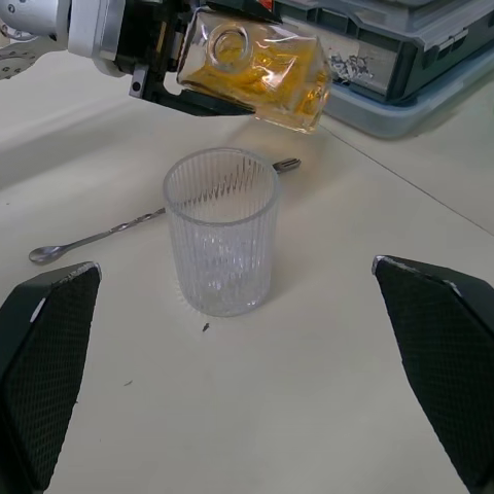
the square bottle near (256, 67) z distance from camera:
9.3 inches
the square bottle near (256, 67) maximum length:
3.5 inches
